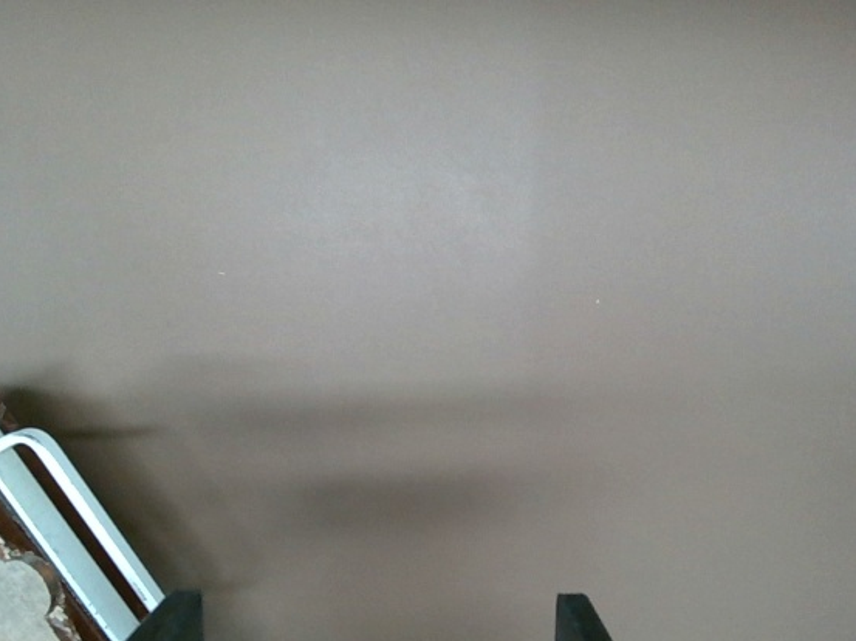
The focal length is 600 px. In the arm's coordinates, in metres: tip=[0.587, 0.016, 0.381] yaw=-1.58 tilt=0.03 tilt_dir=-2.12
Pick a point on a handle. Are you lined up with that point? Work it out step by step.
Handle: at (65, 519)
Going straight down, the gripper lands at: (392, 359)
Offset right in the picture ≈ -0.214 m
Offset up in the picture ≈ -0.078 m
Picture right, in the arm's axes = (cos(yaw), sin(yaw)) = (cos(-1.58), sin(-1.58)) = (-0.009, -1.000)
Picture up, in the arm's axes = (-sin(yaw), cos(yaw)) = (1.000, -0.009)
Move = offset right · picture right + offset up · picture up = -0.214 · (-0.009, -1.000) + (-0.078) · (1.000, -0.009) = (-0.076, 0.215) m
Goal = tip + move = (0.587, 0.016) + (-0.076, 0.215) = (0.511, 0.231) m
Length of the move = √((-0.076)² + 0.215²) = 0.228 m
Lined up (within 0.02 m)? 0.228 ≥ 0.02, so no
